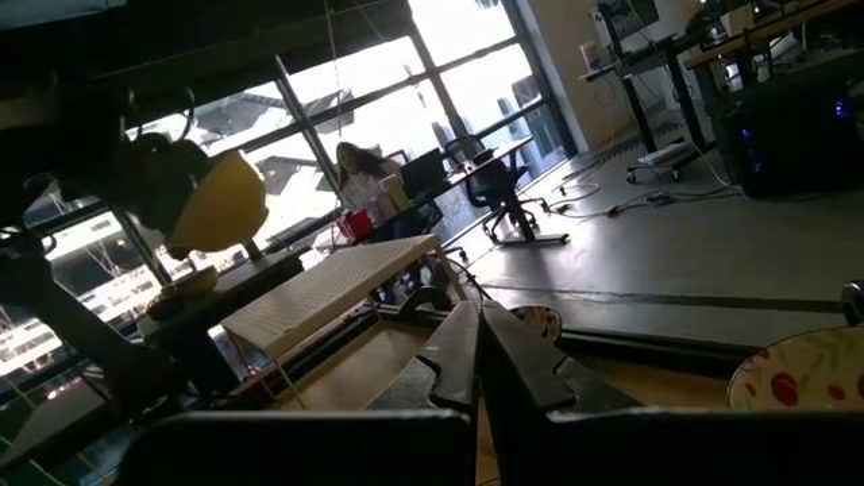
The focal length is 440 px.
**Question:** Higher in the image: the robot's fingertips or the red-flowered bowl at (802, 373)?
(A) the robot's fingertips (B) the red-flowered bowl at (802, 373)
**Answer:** (A)

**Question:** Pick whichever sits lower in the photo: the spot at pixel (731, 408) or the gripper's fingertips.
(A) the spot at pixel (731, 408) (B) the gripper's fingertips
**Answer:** (A)

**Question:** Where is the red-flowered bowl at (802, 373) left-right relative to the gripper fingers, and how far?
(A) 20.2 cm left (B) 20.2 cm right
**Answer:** (B)

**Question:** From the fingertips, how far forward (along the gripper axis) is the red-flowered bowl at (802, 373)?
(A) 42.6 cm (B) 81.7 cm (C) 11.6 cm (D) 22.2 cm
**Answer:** (C)

